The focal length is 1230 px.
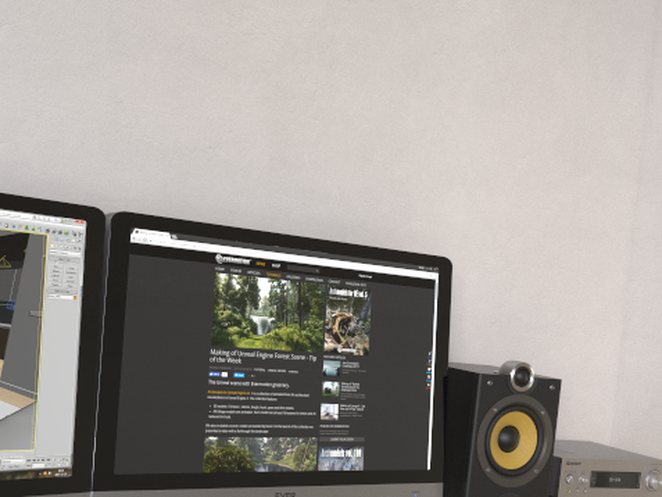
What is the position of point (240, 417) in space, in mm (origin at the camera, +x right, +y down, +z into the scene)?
(-145, 274, 2009)

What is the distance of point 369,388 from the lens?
2.18 meters

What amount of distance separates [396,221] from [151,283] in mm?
664

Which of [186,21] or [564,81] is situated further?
[564,81]

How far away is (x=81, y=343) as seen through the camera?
1835mm

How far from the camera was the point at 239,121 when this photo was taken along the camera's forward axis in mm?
2159

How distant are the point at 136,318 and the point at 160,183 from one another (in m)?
0.26

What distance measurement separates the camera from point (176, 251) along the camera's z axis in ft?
6.41

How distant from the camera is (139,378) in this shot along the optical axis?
1.90 m

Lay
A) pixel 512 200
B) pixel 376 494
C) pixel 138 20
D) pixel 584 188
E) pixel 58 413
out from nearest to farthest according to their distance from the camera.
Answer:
pixel 58 413 < pixel 138 20 < pixel 376 494 < pixel 512 200 < pixel 584 188

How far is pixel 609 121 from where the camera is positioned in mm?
2909

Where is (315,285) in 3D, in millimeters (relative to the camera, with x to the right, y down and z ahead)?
(-26, 63, 2118)

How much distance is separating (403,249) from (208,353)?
1.99 feet

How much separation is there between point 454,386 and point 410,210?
371 millimetres

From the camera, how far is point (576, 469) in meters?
2.39

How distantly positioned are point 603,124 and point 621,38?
8.6 inches

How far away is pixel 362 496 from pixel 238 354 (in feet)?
1.19

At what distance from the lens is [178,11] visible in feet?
6.76

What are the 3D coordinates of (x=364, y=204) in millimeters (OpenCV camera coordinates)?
(65, -84, 2375)

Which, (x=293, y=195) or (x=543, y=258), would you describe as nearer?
(x=293, y=195)

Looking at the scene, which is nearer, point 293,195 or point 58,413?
point 58,413

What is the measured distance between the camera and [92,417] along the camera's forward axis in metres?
1.85

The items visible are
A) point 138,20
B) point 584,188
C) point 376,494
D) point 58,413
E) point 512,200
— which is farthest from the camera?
point 584,188
